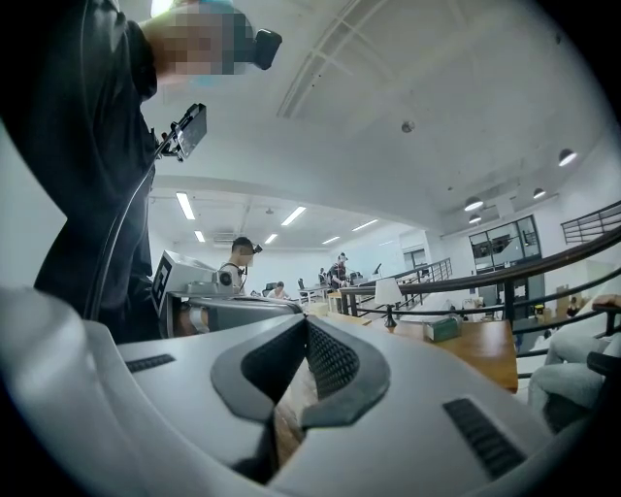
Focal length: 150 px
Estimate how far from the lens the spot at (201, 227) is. Roughly 4.894 meters from the viewpoint.
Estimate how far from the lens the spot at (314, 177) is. Roughly 1.911 meters from the viewpoint.
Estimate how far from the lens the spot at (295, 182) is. Roughly 1.723 meters from the viewpoint.
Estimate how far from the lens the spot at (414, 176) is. Roughly 3.276 meters from the viewpoint.
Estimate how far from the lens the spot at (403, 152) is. Roughly 2.598 meters from the viewpoint.
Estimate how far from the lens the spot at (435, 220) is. Roughly 4.403 meters from the viewpoint.
